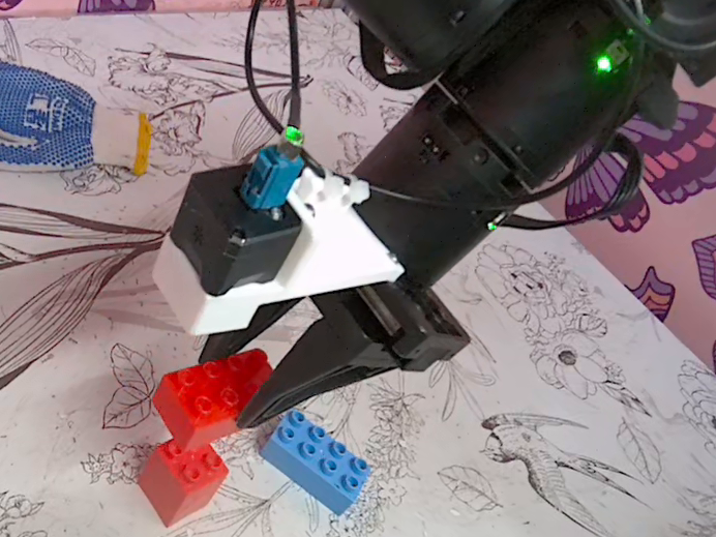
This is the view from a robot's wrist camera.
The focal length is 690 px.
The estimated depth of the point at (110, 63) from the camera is 65.4 cm.
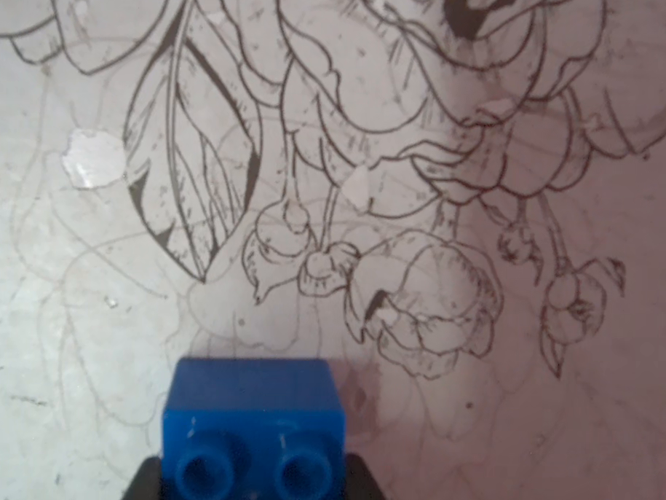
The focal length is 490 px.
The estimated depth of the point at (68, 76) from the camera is 8.4 cm.
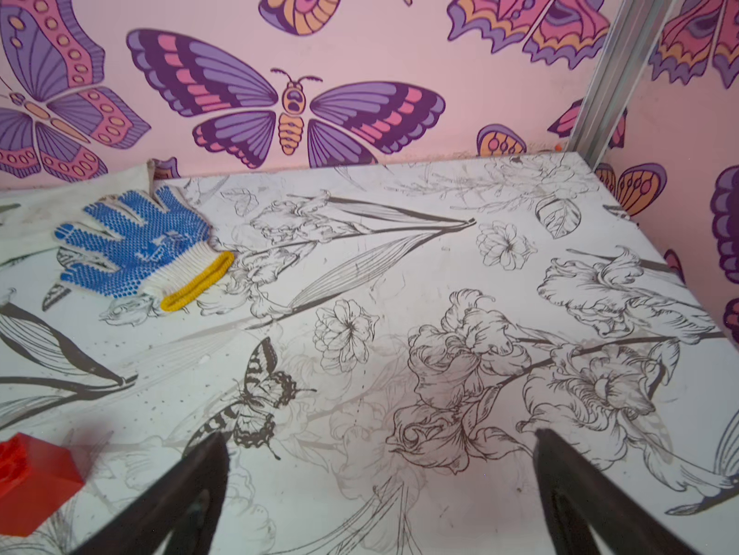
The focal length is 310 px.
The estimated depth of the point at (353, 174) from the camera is 41.5 cm.
